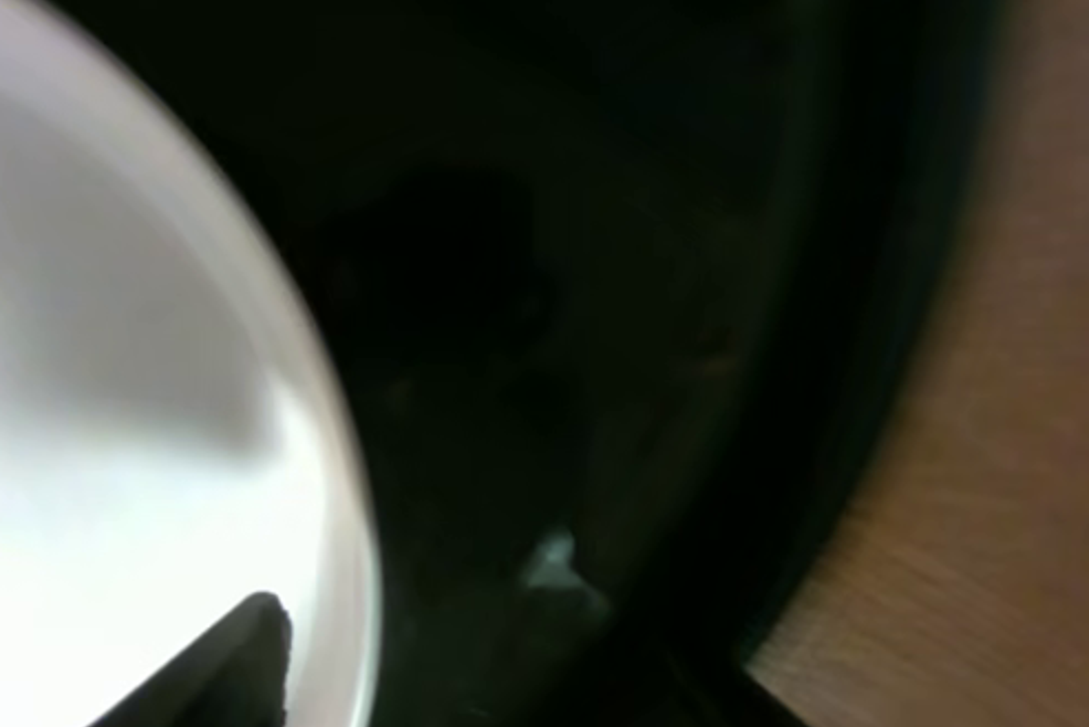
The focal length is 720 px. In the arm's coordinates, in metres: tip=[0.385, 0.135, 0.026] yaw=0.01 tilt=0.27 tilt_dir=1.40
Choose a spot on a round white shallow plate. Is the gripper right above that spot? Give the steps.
Round white shallow plate: at (51, 447)
Spot straight below the gripper: (441, 537)
Error right in the image ≈ -0.065 m
Error up in the image ≈ 0.017 m
Image right, in the arm's axes = (cos(yaw), sin(yaw)) = (cos(0.01), sin(0.01)) = (1.000, 0.010)
Image up, in the arm's axes = (-sin(yaw), cos(yaw)) = (-0.010, 1.000)
Move = error right × image right + error up × image up = -0.065 × (1.000, 0.010) + 0.017 × (-0.010, 1.000) = (-0.065, 0.016) m
New position = tip + move = (0.385, 0.135) + (-0.065, 0.016) = (0.320, 0.151) m
Distance to move = √((-0.065)² + 0.016²) = 0.067 m
Lined up (within 0.02 m)? 0.067 ≥ 0.02, so no
